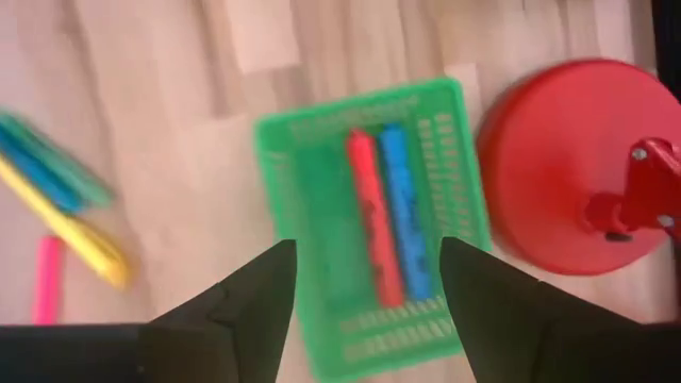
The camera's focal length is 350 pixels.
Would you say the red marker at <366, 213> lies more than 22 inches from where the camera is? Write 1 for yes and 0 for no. 0
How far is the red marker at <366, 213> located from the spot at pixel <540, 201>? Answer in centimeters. approx. 11.5 centimeters
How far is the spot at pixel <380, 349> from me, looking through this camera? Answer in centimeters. approx. 21.0 centimeters
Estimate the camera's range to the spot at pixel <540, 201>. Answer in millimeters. approx. 226 millimeters
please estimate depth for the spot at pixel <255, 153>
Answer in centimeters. approx. 23.5 centimeters
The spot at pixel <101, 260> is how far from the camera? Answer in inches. approx. 8.8 inches
